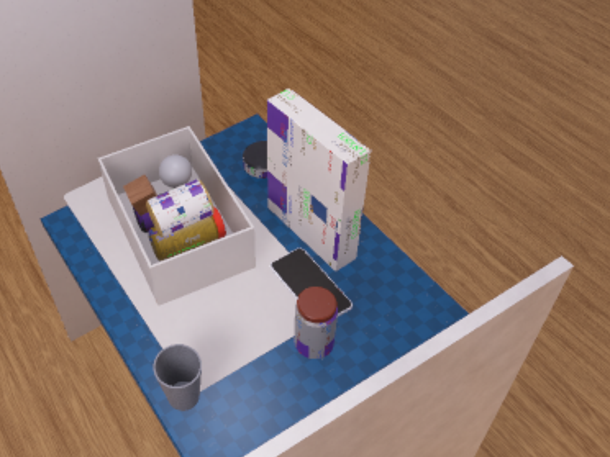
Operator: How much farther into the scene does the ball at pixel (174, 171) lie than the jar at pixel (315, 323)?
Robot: approximately 0.20 m
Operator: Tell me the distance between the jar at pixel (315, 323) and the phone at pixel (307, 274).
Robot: approximately 0.20 m
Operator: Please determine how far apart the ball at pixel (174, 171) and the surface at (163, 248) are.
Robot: approximately 0.16 m
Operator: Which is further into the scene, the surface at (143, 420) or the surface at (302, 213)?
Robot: the surface at (143, 420)
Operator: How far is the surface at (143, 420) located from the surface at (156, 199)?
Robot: approximately 1.07 m
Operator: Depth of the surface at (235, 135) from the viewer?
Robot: approximately 1.59 m
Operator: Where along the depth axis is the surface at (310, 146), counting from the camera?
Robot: approximately 1.20 m
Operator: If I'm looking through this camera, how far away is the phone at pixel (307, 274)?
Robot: approximately 1.35 m
